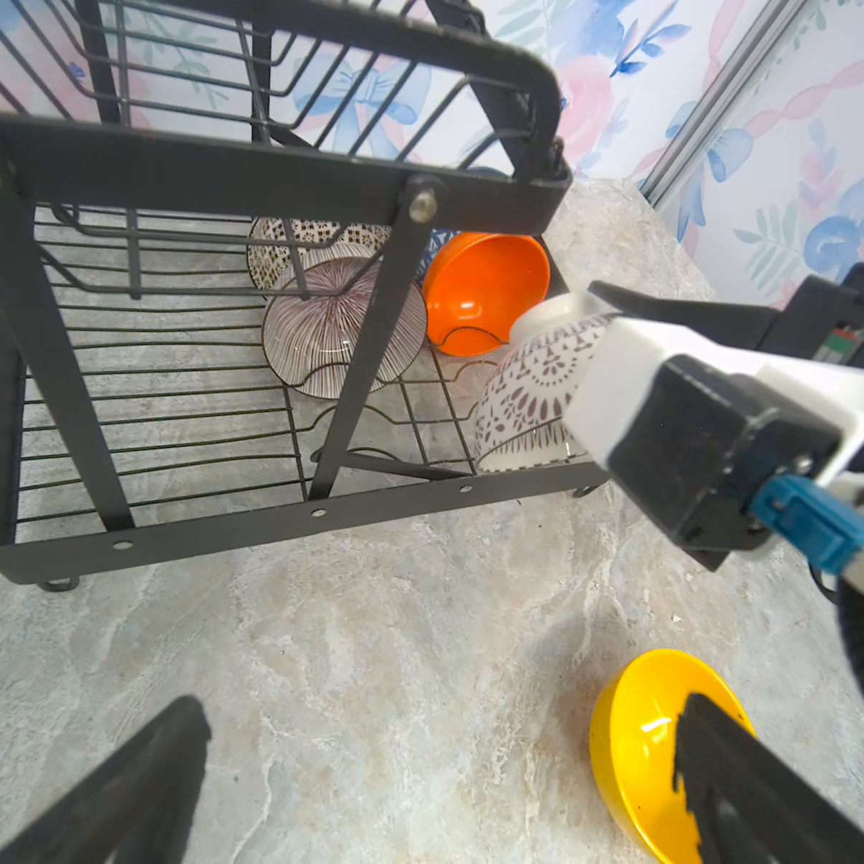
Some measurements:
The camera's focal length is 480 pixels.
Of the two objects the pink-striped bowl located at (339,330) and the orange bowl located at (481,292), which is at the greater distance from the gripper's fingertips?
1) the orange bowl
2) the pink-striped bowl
1) the orange bowl
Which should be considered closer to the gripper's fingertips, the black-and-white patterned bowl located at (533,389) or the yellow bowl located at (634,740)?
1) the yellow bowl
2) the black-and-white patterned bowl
2) the black-and-white patterned bowl
